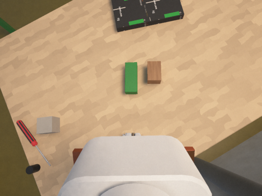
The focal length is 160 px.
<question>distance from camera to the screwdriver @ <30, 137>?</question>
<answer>That's 0.376 m.</answer>
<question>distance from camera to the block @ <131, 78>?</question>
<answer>That's 0.378 m.</answer>
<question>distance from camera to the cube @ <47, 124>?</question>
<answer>That's 0.356 m.</answer>
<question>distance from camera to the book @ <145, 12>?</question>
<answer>That's 0.420 m.</answer>
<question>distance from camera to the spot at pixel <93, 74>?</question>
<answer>That's 0.412 m.</answer>
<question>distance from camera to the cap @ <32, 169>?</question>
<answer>That's 0.347 m.</answer>
